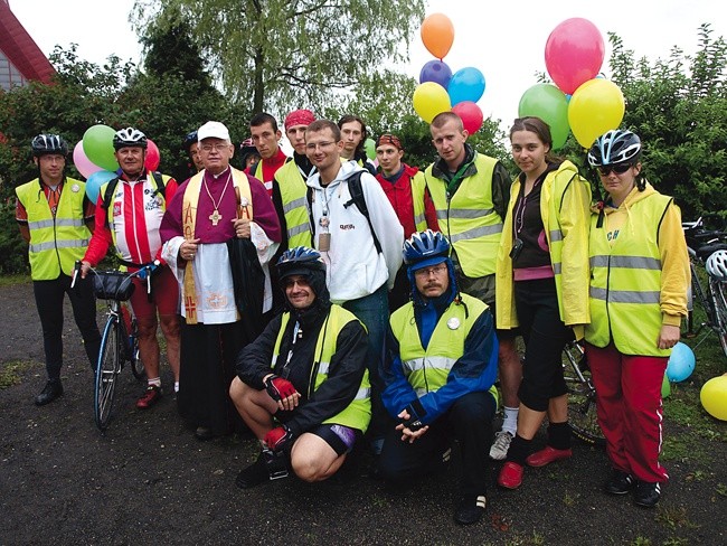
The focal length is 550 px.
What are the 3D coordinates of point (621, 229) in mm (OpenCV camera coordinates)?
(1533, -256, 3256)

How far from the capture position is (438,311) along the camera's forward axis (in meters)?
3.56

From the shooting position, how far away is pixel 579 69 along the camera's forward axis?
3.88 m

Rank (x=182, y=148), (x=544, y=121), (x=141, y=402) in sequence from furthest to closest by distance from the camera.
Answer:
(x=182, y=148), (x=141, y=402), (x=544, y=121)

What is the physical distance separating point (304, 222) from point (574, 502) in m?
2.63

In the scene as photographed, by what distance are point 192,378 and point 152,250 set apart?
1.16m

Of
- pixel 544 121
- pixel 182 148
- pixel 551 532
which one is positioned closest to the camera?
pixel 551 532

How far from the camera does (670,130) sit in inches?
254

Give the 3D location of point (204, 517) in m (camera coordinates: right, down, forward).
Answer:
(-0.99, 1.51, 3.39)

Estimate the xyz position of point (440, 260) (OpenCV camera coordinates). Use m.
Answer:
(0.49, -0.08, 3.51)

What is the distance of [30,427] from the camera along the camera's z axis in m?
4.72

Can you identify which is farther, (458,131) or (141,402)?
(141,402)

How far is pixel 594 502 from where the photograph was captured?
3408 millimetres

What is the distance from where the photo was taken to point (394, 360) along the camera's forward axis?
3637mm

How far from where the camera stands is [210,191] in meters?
4.12

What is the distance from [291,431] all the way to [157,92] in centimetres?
1257

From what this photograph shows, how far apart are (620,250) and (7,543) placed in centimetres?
400

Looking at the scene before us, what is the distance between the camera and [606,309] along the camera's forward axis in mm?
3299

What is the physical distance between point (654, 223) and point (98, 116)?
1233cm

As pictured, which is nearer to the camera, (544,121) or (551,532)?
(551,532)

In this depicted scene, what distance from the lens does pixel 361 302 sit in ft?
12.9

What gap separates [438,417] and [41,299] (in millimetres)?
3867

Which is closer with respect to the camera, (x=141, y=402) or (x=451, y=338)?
(x=451, y=338)
